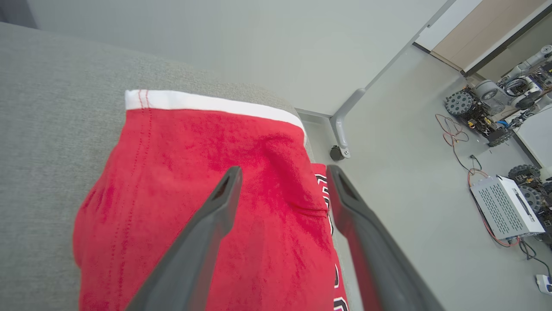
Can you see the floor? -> yes
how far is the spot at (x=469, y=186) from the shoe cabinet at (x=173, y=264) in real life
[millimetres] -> I can't tell, because I don't see any shoe cabinet.
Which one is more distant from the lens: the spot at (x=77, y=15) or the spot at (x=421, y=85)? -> The spot at (x=421, y=85) sits farther back.
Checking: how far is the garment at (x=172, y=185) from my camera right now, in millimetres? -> Estimated at 134mm.
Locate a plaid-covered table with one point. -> I'd need a view that shows the plaid-covered table, and this one doesn't.
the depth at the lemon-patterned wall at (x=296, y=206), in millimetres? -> I'd need a view that shows the lemon-patterned wall, and this one doesn't.
